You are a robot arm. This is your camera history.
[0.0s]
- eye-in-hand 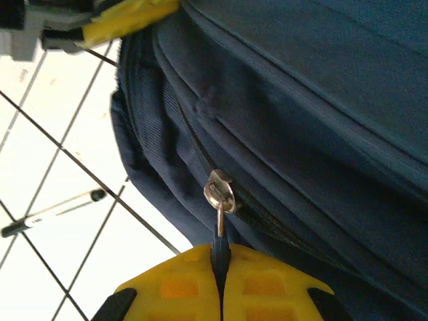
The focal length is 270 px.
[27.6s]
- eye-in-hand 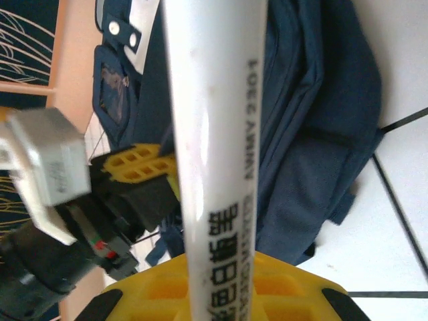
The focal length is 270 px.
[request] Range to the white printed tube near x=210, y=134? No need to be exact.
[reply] About 4 centimeters
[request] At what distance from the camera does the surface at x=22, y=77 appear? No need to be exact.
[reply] About 63 centimeters
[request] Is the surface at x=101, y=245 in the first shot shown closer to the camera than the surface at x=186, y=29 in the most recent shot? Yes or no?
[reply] No
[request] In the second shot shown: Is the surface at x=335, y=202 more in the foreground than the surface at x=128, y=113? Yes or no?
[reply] Yes
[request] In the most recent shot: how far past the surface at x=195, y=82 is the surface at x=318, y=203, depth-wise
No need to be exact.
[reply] About 15 centimeters
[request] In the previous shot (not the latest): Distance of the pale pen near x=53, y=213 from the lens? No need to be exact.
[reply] About 26 centimeters
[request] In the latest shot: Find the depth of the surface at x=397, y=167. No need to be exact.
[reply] About 17 centimeters
